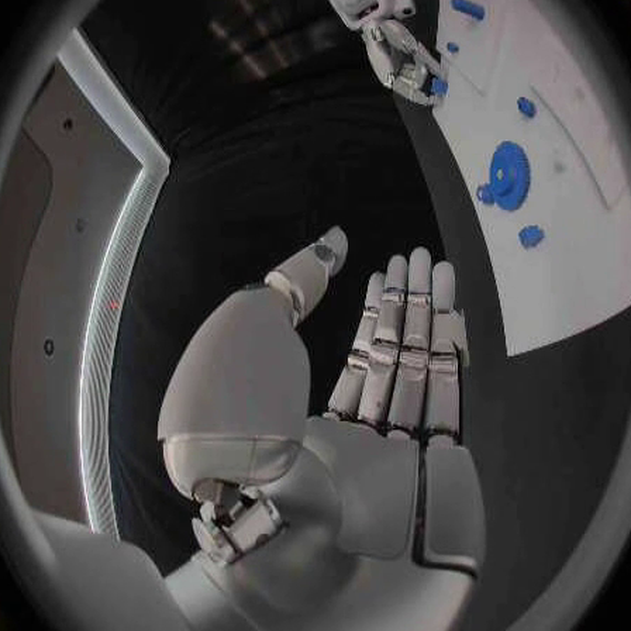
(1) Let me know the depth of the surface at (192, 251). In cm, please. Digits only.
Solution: 87
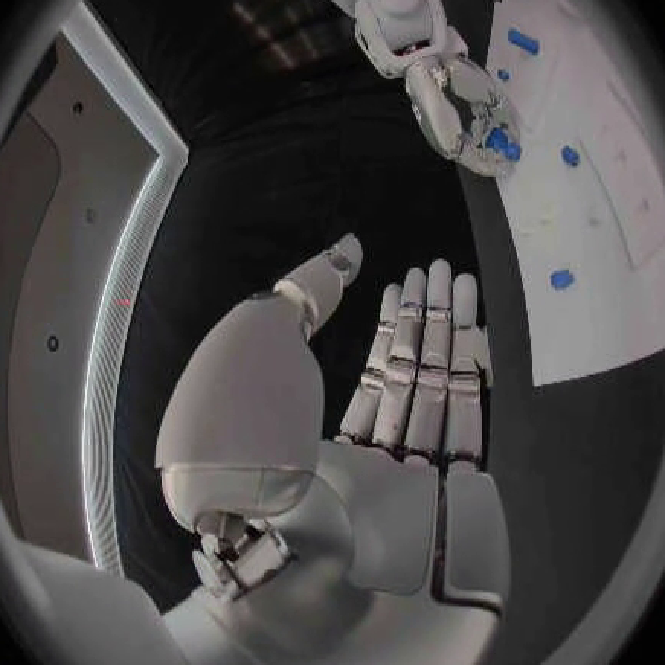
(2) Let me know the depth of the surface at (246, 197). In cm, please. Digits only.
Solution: 96
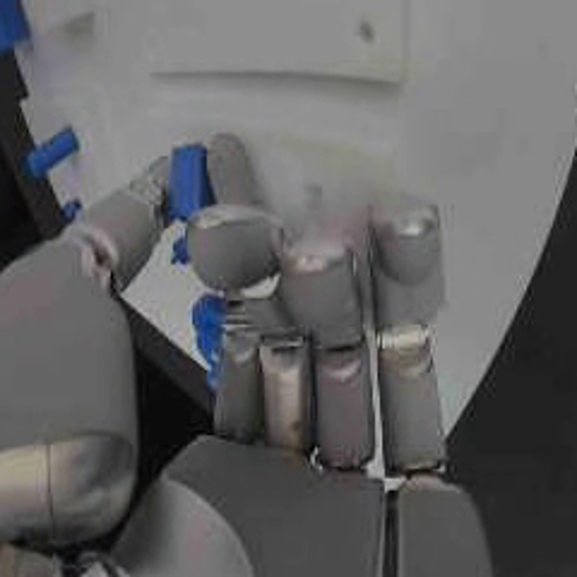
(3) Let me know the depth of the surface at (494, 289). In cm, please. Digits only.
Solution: 11
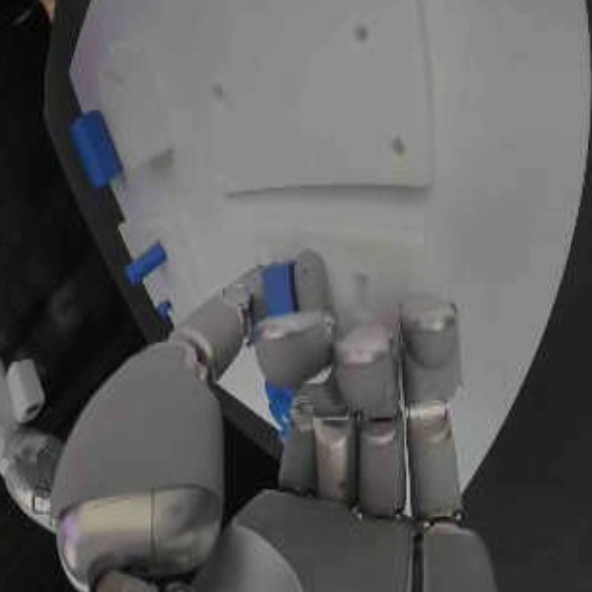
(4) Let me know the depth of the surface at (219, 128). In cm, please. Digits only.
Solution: 12
